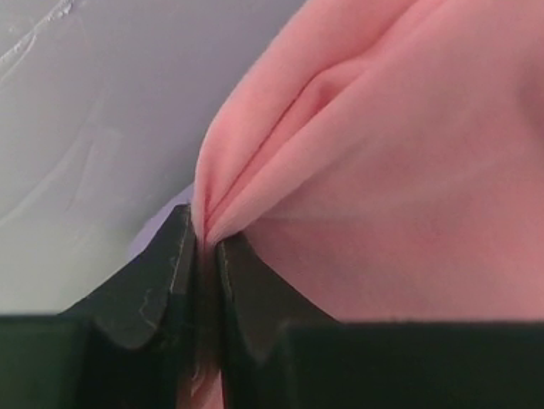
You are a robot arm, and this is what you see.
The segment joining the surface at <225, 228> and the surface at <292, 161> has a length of 23 millimeters.
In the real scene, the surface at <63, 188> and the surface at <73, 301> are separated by 113 millimeters, point to point.
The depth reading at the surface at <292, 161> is 136 millimeters.
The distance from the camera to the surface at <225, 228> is 130 millimeters.
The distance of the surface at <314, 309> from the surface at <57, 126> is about 173 millimeters.
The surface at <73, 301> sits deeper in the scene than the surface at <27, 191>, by 100 millimeters.
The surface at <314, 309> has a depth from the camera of 89 millimeters.
